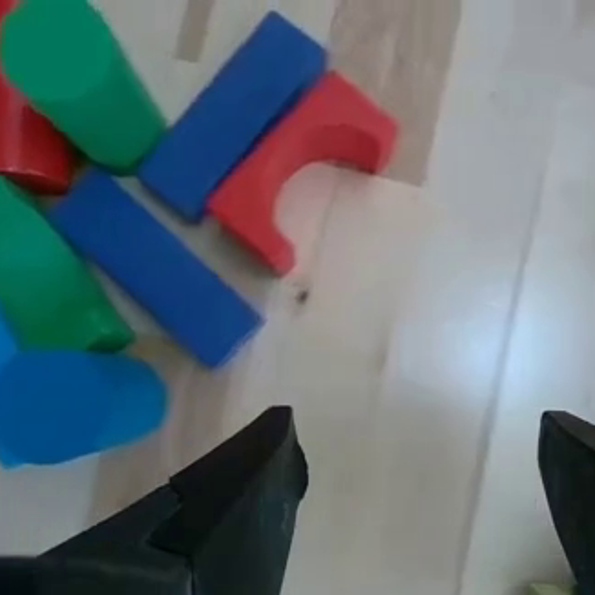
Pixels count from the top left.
1. With depth held fixed, what translation aligns the gripper with the green cylinder at (64, 64), in m? No need to be exact.
left: 0.09m and up: 0.07m
2. How far off is the green cylinder at (64, 64) from whoever took this picture, in m? No need to be exact.
about 0.15m
3. Compute the depth of the red arch block at (336, 128) in camera coordinates. (Unit: m) No need to be exact.
about 0.19m
4. What side-to-side motion aligns the claw with the red arch block at (336, 128), in m? No need to be exact.
left: 0.02m
